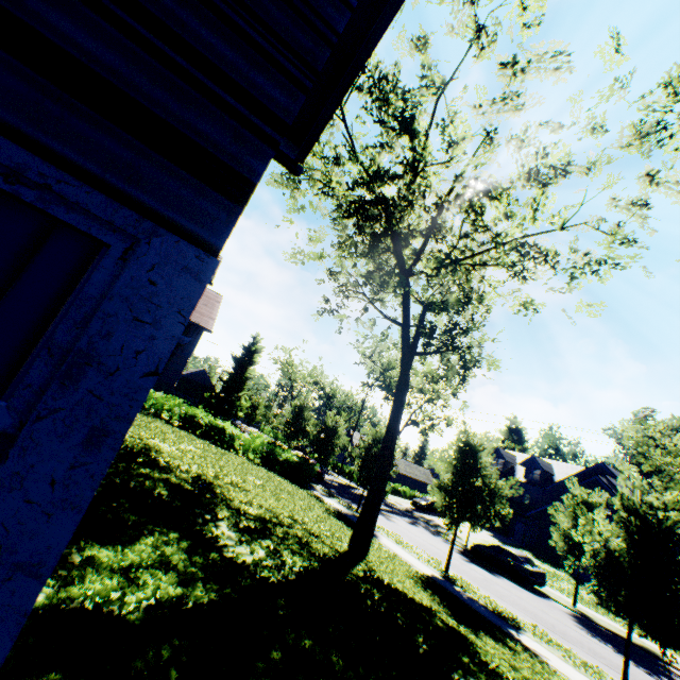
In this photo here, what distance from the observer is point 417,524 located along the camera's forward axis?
1179 inches

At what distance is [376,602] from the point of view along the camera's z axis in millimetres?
7227

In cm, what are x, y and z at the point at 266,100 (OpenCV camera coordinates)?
(-23, -74, 105)

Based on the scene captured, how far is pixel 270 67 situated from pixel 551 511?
28.4 metres

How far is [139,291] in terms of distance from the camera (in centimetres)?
83

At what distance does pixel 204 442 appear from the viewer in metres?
21.1

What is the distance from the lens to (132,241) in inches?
33.1

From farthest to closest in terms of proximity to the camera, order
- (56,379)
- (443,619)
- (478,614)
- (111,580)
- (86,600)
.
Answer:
(478,614)
(443,619)
(111,580)
(86,600)
(56,379)

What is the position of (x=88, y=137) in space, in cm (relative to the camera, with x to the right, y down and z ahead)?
(-60, -48, 81)

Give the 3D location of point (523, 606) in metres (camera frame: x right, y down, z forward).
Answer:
(8.78, 12.75, 16.28)

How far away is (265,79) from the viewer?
1.05 meters

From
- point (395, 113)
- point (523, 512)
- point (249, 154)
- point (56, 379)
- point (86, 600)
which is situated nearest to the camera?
point (56, 379)

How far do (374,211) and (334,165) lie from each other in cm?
305

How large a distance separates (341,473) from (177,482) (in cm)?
4347

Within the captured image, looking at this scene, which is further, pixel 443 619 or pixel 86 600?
pixel 443 619

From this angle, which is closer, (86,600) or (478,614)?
(86,600)

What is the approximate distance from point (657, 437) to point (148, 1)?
102 feet

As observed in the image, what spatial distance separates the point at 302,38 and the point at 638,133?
1397cm

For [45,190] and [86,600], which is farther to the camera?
[86,600]

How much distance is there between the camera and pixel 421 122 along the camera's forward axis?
12.2 m

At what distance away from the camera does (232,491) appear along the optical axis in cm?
1107

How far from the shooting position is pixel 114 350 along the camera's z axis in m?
0.80

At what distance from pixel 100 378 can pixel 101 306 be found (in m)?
0.17
